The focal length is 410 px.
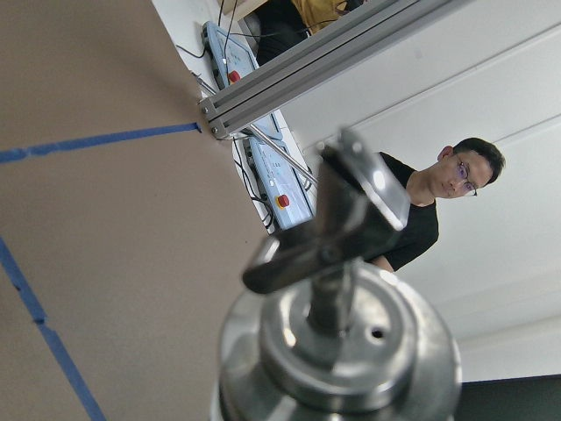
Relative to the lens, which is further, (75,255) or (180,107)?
(180,107)

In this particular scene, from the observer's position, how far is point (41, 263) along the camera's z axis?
1.026ft

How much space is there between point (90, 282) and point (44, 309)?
47 millimetres

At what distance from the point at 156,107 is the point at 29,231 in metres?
0.26

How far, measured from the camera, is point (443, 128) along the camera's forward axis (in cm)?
236.3

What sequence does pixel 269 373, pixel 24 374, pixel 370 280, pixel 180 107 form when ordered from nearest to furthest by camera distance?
pixel 269 373 → pixel 370 280 → pixel 24 374 → pixel 180 107

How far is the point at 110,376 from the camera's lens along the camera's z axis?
327mm

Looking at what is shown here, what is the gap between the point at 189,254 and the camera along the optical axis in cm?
47.3

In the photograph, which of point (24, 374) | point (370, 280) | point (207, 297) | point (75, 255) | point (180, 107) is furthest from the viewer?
point (180, 107)

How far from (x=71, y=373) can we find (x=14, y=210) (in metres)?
0.13

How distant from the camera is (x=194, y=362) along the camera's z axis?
416 millimetres

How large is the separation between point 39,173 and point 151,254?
0.428 ft

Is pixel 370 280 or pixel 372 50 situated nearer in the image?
pixel 370 280

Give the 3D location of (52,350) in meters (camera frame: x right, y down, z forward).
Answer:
(-0.167, 0.103, 0.295)

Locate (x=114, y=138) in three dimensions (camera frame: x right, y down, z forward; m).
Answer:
(-0.180, -0.077, 0.437)

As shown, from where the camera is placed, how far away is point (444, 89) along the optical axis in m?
2.30

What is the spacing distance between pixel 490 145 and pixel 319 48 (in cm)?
113.4

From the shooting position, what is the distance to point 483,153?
141.7cm

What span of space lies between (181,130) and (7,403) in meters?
0.39

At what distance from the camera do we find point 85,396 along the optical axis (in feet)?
1.00

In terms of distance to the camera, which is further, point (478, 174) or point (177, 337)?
point (478, 174)

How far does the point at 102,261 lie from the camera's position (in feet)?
1.19

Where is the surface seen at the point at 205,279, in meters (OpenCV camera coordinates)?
(-0.091, 0.084, 0.483)
